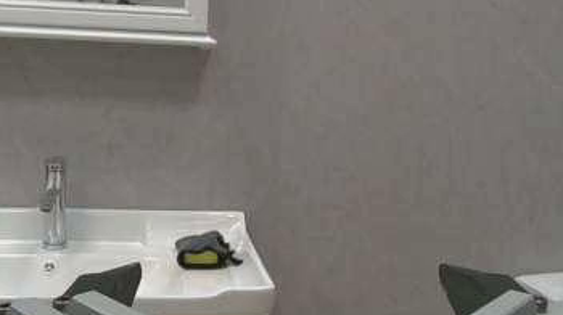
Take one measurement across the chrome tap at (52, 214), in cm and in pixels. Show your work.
Real span ≈ 18.8 cm
Endpoints: (51, 158), (53, 248)
Span in pixels = √((53 - 51)² + (248 - 158)²) = 90 px
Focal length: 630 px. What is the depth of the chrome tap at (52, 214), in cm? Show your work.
Distance from the camera = focal length · real span / span in pixels = 630 · 18.8 / 90 = 131.6 cm
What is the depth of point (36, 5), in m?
1.227
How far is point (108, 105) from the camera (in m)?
1.371
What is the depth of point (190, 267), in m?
1.192
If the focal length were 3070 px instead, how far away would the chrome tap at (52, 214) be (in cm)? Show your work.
Distance from the camera = focal length · real span / span in pixels = 3070 · 18.8 / 90 = 641.3 cm
